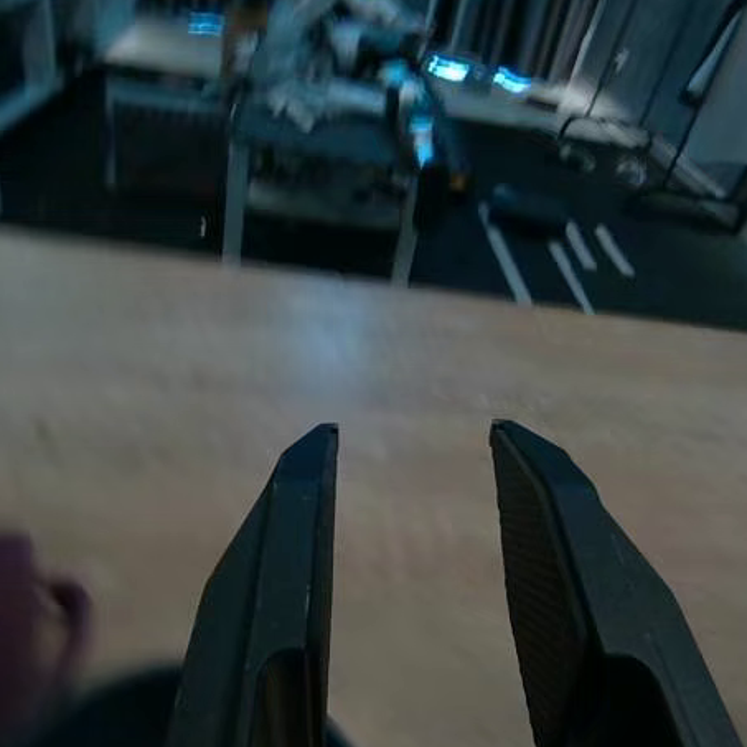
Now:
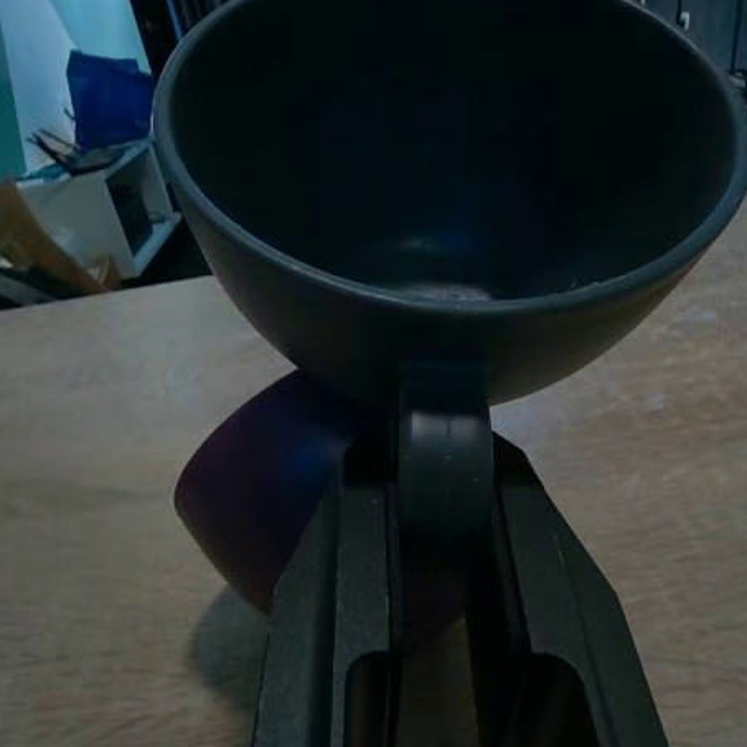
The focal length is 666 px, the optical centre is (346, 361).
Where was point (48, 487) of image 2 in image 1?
out of view
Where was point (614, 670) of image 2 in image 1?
on the gripper
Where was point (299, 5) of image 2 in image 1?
out of view
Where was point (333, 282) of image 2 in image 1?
moved
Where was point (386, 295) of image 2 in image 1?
moved
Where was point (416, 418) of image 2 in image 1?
moved
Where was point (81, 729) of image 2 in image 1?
out of view
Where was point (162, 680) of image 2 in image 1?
out of view
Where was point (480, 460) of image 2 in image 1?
on the gripper
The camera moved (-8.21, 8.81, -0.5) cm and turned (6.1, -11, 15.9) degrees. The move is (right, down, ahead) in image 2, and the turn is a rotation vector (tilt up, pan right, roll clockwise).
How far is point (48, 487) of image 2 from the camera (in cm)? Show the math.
Match in image 1: out of view, so can't triangulate
Estimated depth ≈ 24.2 cm
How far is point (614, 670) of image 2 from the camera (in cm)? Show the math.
Match in image 1: it moves with the camera, so can't triangulate
Estimated depth ≈ 6.5 cm
